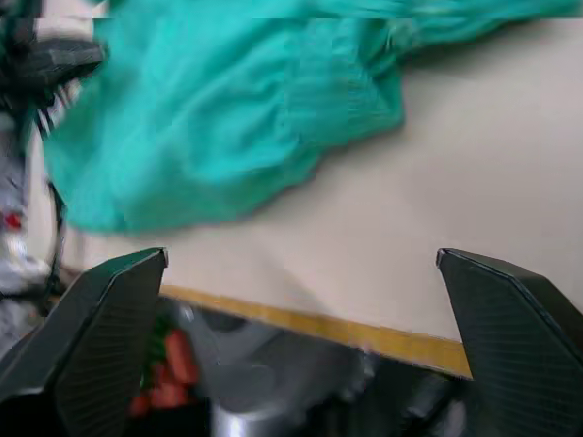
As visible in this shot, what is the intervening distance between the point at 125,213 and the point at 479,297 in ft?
0.700

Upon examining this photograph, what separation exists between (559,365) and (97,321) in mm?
75

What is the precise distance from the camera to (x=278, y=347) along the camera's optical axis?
0.395 m

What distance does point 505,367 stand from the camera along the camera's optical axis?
77 millimetres

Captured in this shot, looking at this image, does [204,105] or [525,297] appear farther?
[204,105]

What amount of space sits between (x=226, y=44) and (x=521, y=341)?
0.491 feet

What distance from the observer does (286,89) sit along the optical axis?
0.142 meters

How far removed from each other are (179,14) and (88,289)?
0.644 feet

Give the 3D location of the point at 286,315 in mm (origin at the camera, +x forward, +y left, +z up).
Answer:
(187, 3, -46)

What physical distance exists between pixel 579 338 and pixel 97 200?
1.008 ft

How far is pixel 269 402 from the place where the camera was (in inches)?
13.26

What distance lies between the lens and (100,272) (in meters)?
0.077

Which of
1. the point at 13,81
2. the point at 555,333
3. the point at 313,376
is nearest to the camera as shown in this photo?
the point at 555,333

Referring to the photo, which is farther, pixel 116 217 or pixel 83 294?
pixel 116 217

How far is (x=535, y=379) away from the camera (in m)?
0.068

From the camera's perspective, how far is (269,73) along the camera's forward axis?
155 millimetres

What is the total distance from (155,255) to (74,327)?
0.037 m

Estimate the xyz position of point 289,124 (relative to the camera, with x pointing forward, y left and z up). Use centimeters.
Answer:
(15.1, 0.1, 3.6)

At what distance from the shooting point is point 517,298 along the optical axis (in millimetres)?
71

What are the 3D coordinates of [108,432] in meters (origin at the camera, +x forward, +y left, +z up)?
(0.067, 0.032, -0.037)

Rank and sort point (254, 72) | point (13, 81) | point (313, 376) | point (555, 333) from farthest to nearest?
1. point (313, 376)
2. point (13, 81)
3. point (254, 72)
4. point (555, 333)

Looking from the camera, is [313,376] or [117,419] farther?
[313,376]

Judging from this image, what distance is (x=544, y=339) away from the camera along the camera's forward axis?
6.5 centimetres
